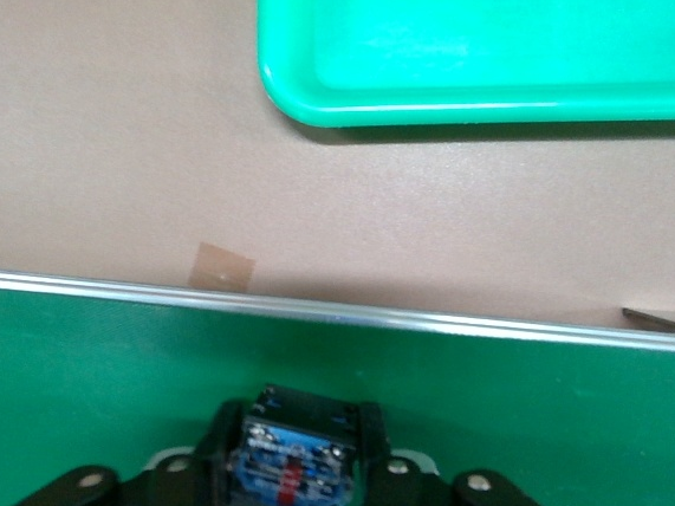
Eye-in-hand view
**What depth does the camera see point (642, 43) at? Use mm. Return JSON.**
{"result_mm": 202}

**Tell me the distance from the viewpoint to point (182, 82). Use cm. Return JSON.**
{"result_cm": 22}

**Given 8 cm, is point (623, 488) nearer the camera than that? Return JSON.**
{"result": false}

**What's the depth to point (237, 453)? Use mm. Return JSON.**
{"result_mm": 134}

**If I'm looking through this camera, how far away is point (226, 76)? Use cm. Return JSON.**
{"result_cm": 22}

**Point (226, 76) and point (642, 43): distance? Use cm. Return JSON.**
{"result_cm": 19}

